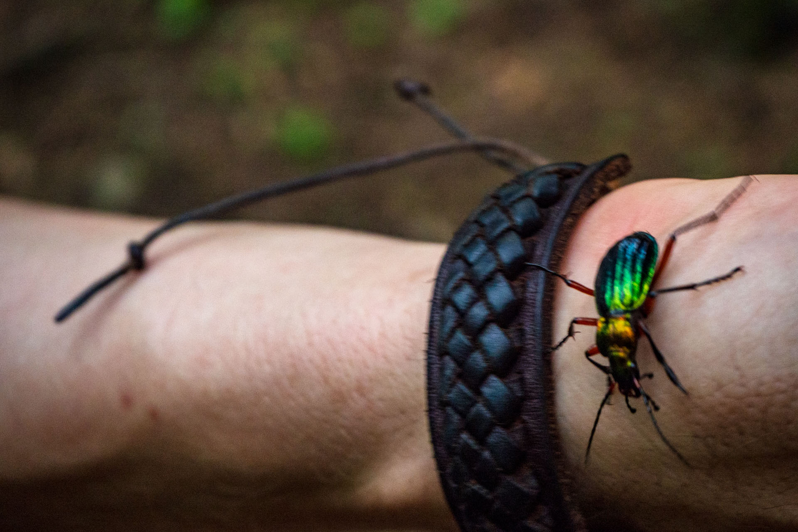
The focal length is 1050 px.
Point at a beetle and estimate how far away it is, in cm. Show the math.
Location: (633, 309)
Endpoints: (585, 463), (748, 176)
Span in pixels = sqrt((748 - 585)**2 + (463 - 176)**2) = 330 px
True span ~ 4.2 cm
Depth = focal length * true span / span in pixels = 1050 * 4.2 / 330 = 13.4 cm
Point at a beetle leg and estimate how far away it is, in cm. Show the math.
Location: (700, 222)
Endpoints: (646, 301), (752, 177)
Span in pixels = sqrt((752 - 646)**2 + (301 - 177)**2) = 163 px
True span ~ 2.1 cm
Depth = focal length * true span / span in pixels = 1050 * 2.1 / 163 = 13.5 cm
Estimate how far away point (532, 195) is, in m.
0.149
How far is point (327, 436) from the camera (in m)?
0.165
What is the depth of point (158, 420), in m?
0.176
